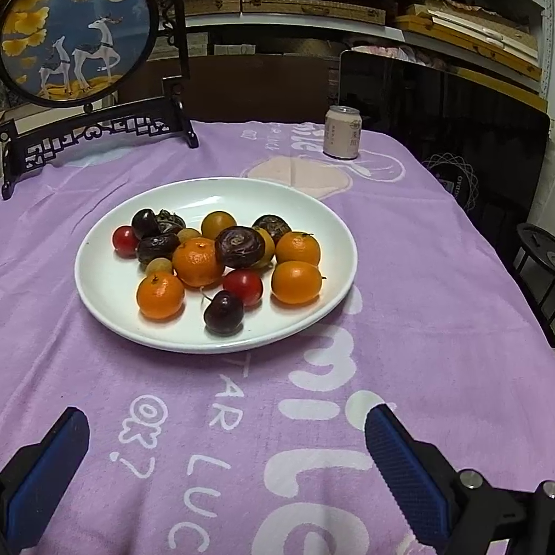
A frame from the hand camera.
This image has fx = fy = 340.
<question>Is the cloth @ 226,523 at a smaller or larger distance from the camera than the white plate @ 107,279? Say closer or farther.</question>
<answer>Closer.</answer>
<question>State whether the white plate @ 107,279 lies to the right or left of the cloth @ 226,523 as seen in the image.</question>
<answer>Left.</answer>
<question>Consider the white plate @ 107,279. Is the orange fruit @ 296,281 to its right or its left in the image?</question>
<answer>Right.</answer>
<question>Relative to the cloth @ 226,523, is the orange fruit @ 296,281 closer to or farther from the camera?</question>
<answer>Farther.</answer>
